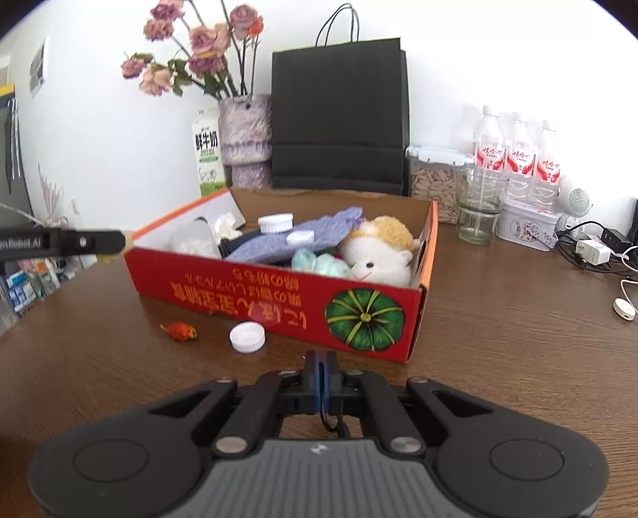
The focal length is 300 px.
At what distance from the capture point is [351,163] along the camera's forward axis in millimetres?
492

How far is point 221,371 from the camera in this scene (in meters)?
0.223

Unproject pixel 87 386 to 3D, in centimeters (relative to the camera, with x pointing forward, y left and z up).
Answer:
(19.7, 21.3, -9.0)

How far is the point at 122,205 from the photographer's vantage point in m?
0.974

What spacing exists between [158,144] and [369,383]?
98.2cm

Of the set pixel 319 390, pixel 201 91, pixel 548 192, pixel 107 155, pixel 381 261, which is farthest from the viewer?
pixel 107 155

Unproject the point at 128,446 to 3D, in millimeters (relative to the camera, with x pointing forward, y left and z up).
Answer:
(48, 42, -34)

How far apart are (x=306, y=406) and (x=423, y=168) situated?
0.468m

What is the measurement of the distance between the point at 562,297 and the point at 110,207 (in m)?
1.466

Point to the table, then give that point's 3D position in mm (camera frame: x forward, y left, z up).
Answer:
[518,338], at (234, -190, -49)

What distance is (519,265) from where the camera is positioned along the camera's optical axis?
35.2 centimetres

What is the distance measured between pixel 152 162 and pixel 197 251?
2.567 ft

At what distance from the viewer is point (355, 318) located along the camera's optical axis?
215 mm

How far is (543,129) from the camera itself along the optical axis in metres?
0.381

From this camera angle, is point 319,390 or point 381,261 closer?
point 319,390

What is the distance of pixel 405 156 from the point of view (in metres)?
0.453

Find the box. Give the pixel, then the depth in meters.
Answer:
[278, 295], 0.229 meters

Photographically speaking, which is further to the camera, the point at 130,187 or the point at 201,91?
the point at 130,187

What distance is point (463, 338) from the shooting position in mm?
243
